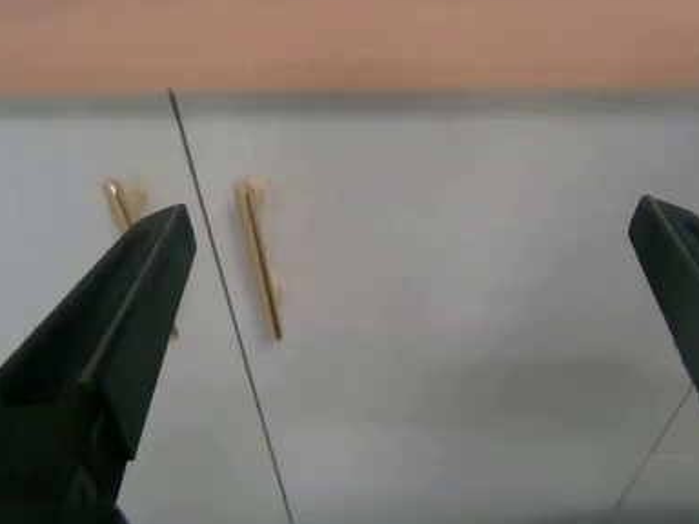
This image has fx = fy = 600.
**Question:** Give me the range from the camera to point (x=315, y=457).
**Answer:** approximately 0.675 meters

**Question:** Give me the range from the camera to point (x=556, y=393).
**Answer:** approximately 0.555 meters

**Question:** Give me the range from the camera to point (x=476, y=170).
**Answer:** approximately 0.360 meters

**Question:** Give me the range from the camera to point (x=193, y=321).
**Answer:** approximately 0.490 meters

**Question:** Give me the range from the camera to point (x=454, y=213).
**Answer:** approximately 0.388 meters

**Question:** Give me the range from the camera to point (x=576, y=306).
**Answer:** approximately 0.457 meters

**Question:** Depth estimate for point (x=46, y=181), please.
**Answer:** approximately 0.382 meters

**Question:** Compute the norm of the vector from point (x=556, y=393) to point (x=576, y=306).
**Answer:** approximately 0.134 meters

